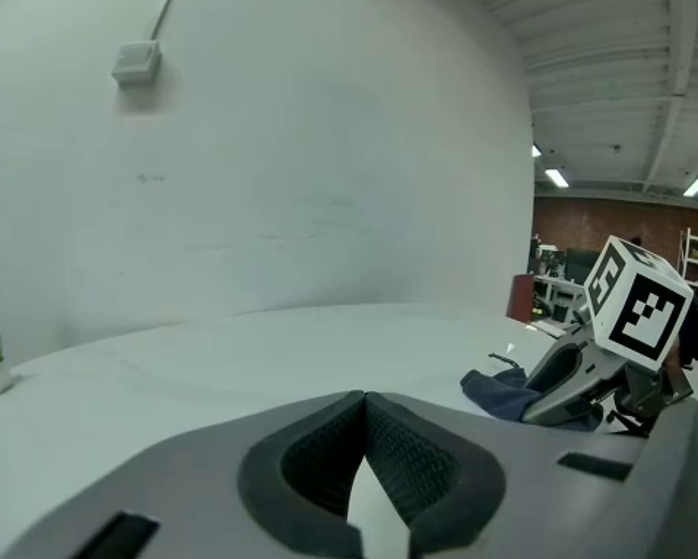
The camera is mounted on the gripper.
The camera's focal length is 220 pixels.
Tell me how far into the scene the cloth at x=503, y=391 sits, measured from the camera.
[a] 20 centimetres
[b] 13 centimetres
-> [a]
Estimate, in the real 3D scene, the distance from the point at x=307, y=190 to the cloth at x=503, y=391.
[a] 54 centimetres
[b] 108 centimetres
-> [a]
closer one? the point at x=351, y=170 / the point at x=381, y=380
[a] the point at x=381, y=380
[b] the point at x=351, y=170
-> [a]
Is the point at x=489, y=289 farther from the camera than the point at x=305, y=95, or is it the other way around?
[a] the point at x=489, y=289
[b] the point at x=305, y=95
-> [a]
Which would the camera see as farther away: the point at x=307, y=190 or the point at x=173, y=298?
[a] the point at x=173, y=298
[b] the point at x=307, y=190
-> [b]
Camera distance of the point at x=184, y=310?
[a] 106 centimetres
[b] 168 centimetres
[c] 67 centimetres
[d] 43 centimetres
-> [d]
